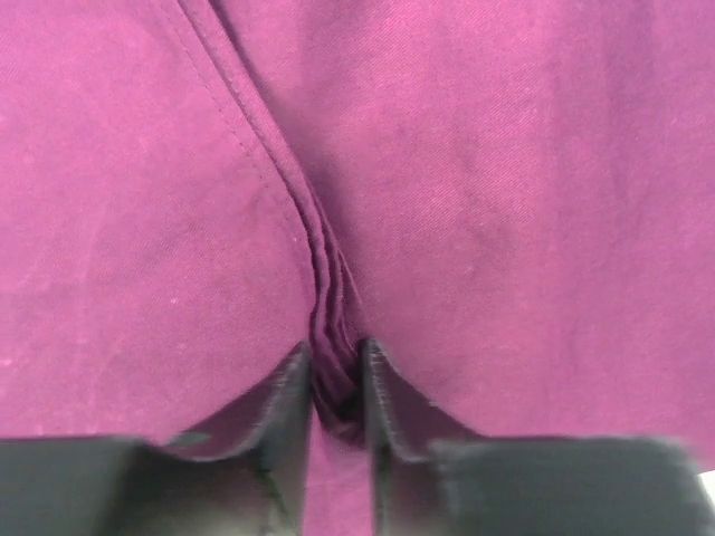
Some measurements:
Prompt: Along the viewing direction, how far away is the cloth @ x=324, y=268, in cm? Just the number.
Response: 14.1

Prompt: How far is pixel x=483, y=269 from where the picture was taken, in cm? Just the number.
Response: 15.0

Prompt: Measure pixel x=263, y=341 to the cloth @ x=324, y=268, straight line. [cm] Just the number.
Response: 3.4

Prompt: depth of pixel x=263, y=341
[cm] Just the number.
Response: 14.8

Prompt: In this photo, does pixel x=65, y=362 lie less than 7 cm from the point the shot was taken from? Yes or no?
Response: No.

Prompt: Camera distance of pixel x=401, y=20, in cm? Just the number.
Response: 13.1

